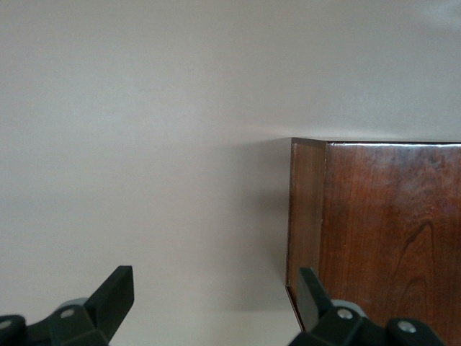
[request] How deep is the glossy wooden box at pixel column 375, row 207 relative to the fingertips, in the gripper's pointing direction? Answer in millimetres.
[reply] 237 mm
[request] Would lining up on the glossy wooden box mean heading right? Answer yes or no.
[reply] yes
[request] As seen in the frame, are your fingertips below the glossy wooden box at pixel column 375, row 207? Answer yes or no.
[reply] yes
